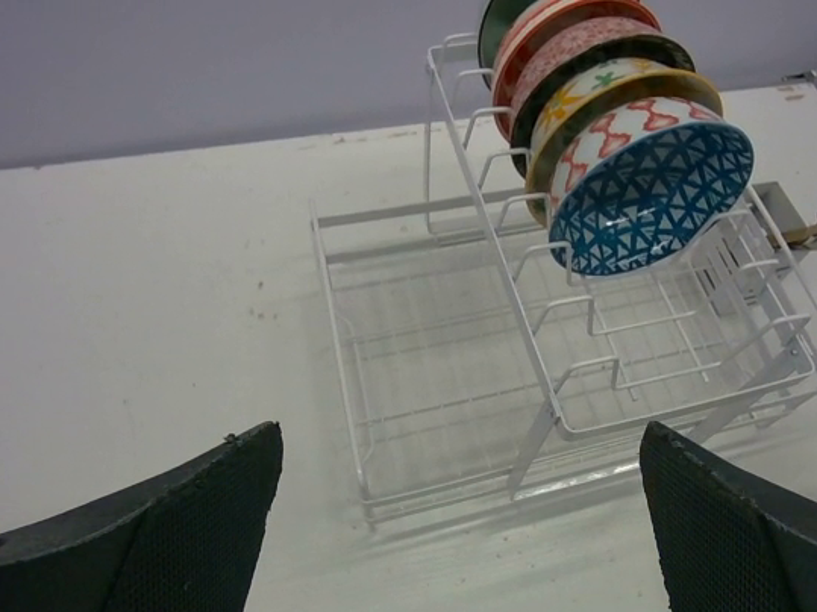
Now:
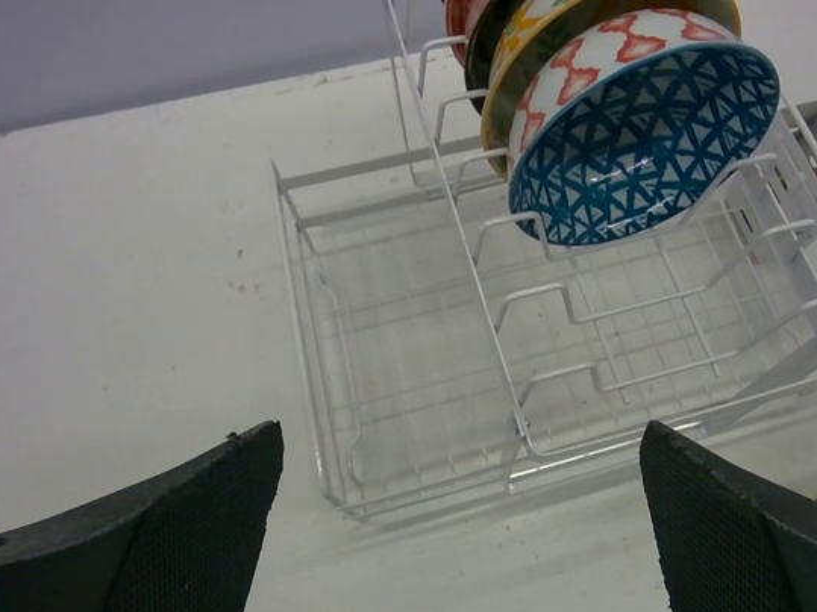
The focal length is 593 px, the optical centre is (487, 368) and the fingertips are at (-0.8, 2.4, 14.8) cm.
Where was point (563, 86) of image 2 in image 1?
[602, 145]
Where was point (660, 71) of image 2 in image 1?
[661, 144]
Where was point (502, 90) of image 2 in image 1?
[546, 147]
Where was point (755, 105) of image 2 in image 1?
[734, 171]
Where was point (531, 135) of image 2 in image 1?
[575, 180]
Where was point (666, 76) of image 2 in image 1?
[665, 148]
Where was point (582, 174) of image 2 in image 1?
[596, 220]
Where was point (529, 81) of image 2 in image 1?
[569, 141]
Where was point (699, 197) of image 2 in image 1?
[688, 242]
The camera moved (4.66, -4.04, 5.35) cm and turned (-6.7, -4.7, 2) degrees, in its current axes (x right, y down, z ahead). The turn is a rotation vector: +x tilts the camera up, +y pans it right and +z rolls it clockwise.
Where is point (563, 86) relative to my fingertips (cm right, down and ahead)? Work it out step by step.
Match in image 1: (602, 145)
Lens distortion: small
Corrected for the turn = (602, 145) rotated by (6.7, 4.7, -2) degrees = (651, 51)
Disparity in x = 651 − 563 = 88 px
Pixels from centre = 651 − 487 = 164 px
Depth = (focal length × move right − pixels from centre × move ahead) / disparity = (593 × 4.66 − 164 × 5.35) / 88 = (2763.38 − 877.4) / 88 = 1885.98 / 88 = 21.4 cm
Right of the camera = (x − centre x) × depth / focal length = (563 − 487) × 21.4 / 593 = 2.7 cm
Down from the camera = (y − centre y) × depth / focal length = (86 − 368) × 21.4 / 593 = -10.2 cm
Offset = (right, down, depth) − fingertips = (2.7, -10.2, 21.4) − (-0.8, 2.4, 14.8) = (3.5, -12.6, 6.6) cm
Is that point where the fingertips would close? no
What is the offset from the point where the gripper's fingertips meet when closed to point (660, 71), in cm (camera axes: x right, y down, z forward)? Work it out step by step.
Match in image 1: (661, 144)
Lens distortion: small
Corrected for the turn = (661, 144) rotated by (6.7, 4.7, -2) degrees = (717, 45)
Disparity in x = 717 − 660 = 57 px
Pixels from centre = 717 − 487 = 230 px
Depth = (focal length × move right − pixels from centre × move ahead) / disparity = (593 × 4.66 − 230 × 5.35) / 57 = (2763.38 − 1230.5) / 57 = 1532.88 / 57 = 26.9 cm
Right of the camera = (x − centre x) × depth / focal length = (660 − 487) × 26.9 / 593 = 7.8 cm
Down from the camera = (y − centre y) × depth / focal length = (71 − 368) × 26.9 / 593 = -13.5 cm
Offset = (right, down, depth) − fingertips = (7.8, -13.5, 26.9) − (-0.8, 2.4, 14.8) = (8.6, -15.9, 12.1) cm
Is that point where the fingertips would close? no
